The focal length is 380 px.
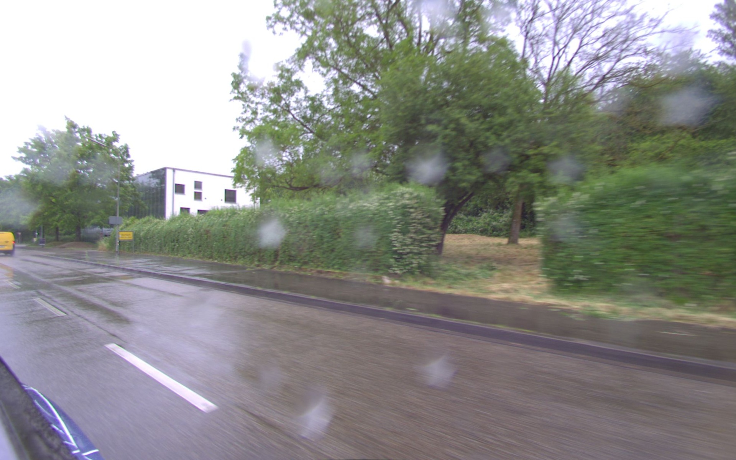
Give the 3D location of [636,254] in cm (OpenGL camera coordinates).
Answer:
(486, -45, -678)

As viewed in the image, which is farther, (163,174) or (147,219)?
(163,174)

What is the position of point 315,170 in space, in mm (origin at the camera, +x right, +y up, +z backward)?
(-2375, 2871, -19415)

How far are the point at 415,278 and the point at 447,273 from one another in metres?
1.79

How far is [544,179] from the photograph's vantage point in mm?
12728

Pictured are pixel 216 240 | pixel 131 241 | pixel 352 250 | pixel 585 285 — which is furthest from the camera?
pixel 131 241

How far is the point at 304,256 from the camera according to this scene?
13.2 metres

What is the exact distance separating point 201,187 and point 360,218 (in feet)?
160

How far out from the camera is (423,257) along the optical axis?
411 inches

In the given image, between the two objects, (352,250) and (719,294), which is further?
(352,250)

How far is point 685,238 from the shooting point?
20.9ft

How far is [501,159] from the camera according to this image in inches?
584

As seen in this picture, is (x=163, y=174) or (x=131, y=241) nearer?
(x=131, y=241)

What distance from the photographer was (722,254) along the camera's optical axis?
6.02m

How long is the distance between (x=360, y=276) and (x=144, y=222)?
1040 inches

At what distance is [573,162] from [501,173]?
98.0 inches

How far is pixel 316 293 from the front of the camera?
1257cm

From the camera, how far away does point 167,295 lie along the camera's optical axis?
10024 mm

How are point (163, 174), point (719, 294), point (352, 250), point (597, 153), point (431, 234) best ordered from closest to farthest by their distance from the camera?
point (719, 294)
point (431, 234)
point (352, 250)
point (597, 153)
point (163, 174)

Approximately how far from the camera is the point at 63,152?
4398cm

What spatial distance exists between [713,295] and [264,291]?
42.0 feet

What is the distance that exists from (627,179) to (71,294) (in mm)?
13779

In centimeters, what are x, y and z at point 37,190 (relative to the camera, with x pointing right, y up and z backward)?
(-3655, 416, -4307)
